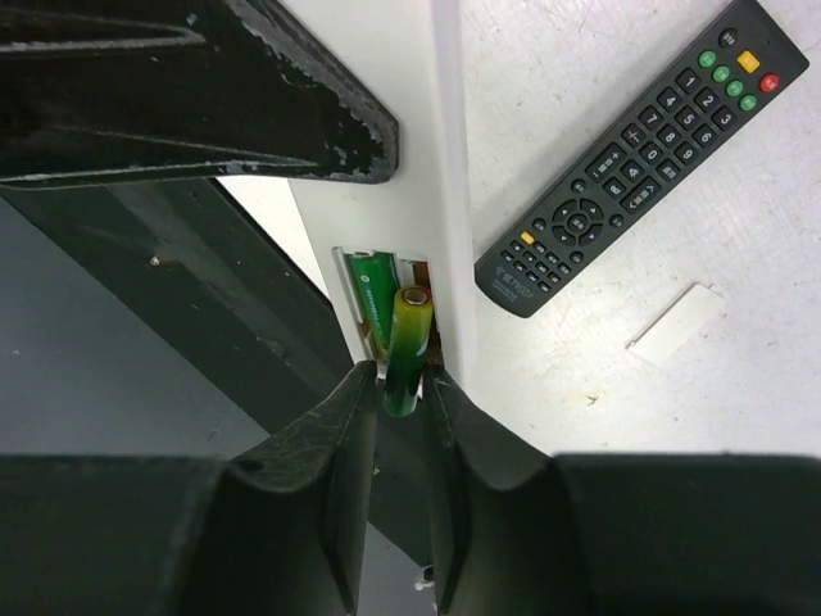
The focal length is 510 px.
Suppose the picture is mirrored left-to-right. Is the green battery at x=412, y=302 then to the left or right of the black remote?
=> right
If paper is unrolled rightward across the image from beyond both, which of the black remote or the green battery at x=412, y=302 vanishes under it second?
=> the black remote
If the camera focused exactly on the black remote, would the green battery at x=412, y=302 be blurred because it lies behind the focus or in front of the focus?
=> in front of the focus
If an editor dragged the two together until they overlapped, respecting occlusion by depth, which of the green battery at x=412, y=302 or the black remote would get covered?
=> the black remote
